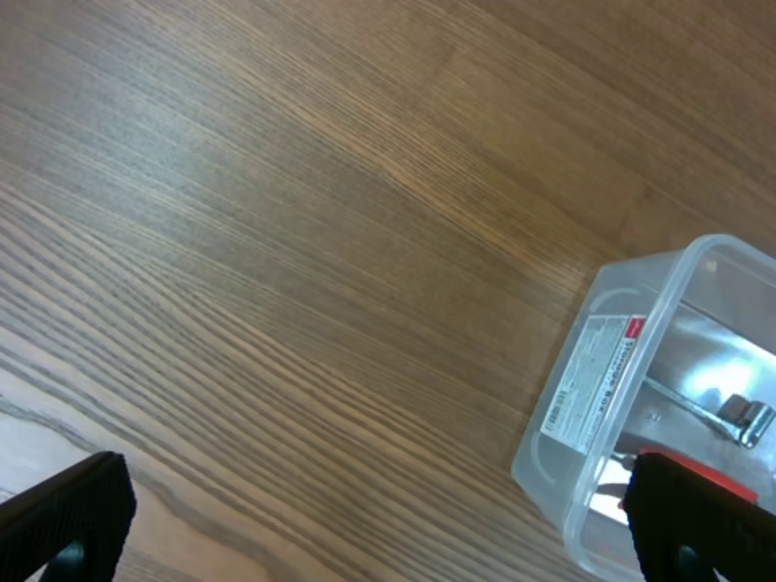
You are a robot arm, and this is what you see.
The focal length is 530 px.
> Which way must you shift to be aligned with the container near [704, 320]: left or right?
right
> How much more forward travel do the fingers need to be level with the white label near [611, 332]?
18.6 centimetres
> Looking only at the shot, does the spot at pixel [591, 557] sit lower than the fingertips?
yes
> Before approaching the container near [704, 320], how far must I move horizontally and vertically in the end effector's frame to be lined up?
22.8 centimetres to the right, then 10.9 centimetres down
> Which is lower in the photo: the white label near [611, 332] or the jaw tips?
the jaw tips
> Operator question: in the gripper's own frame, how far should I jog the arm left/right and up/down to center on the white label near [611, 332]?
13.0 centimetres to the right, then 7.8 centimetres down
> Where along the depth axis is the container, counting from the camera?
37.1 centimetres
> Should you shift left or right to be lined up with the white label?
right
